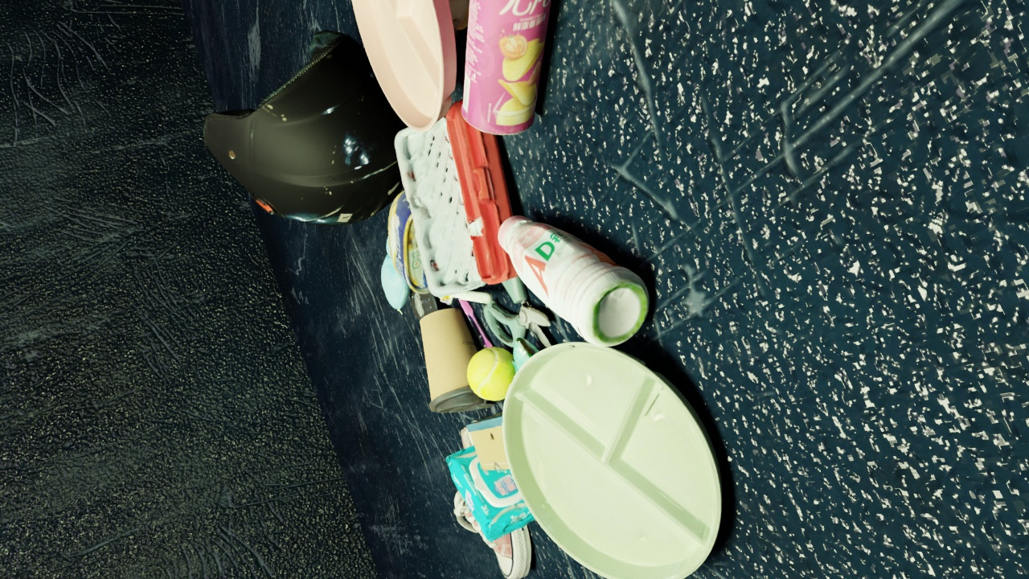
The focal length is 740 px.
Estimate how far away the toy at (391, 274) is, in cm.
116.8
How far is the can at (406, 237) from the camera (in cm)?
99.7
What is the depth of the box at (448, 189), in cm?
82.0
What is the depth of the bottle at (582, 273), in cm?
67.3
